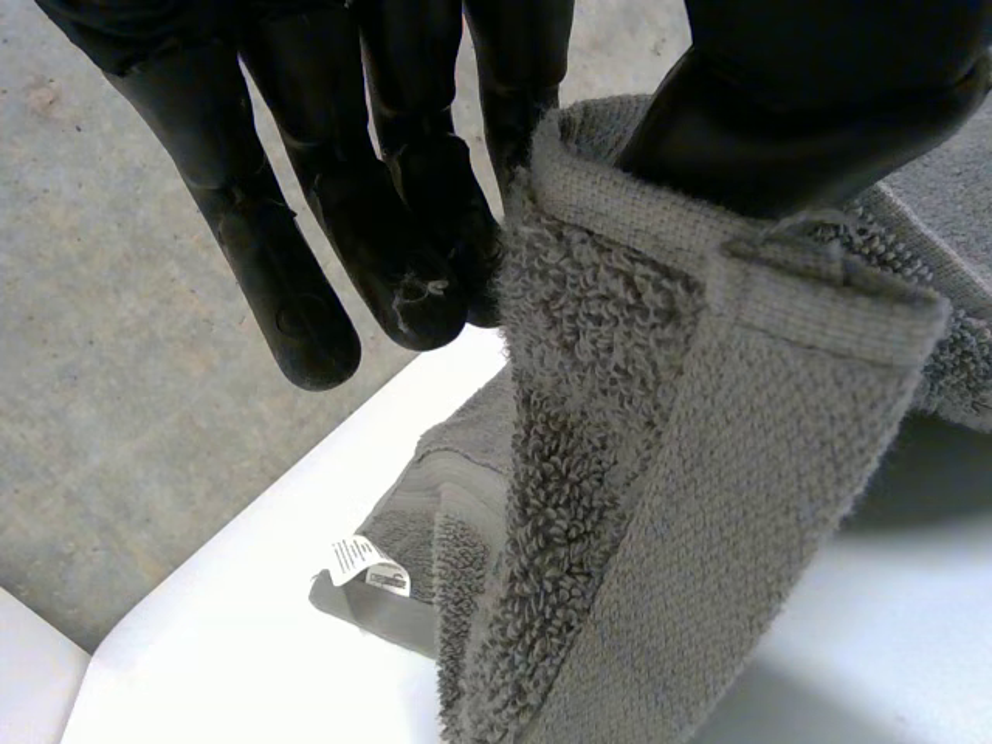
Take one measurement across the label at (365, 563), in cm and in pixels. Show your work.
Physical span ≈ 3.6 cm
Edge pixels: (330, 558), (405, 569)
Span in the image = √((405 - 330)² + (569 - 558)²) = 76 px
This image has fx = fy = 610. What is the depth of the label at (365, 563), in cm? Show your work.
Depth = focal length · physical span / span in the image = 610 · 3.6 / 76 = 28.9 cm
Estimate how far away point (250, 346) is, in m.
0.636
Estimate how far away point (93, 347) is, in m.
0.574
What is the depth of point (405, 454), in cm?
52.4
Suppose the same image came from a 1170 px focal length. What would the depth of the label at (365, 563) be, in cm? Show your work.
Depth = focal length · physical span / span in the image = 1170 · 3.6 / 76 = 55.4 cm
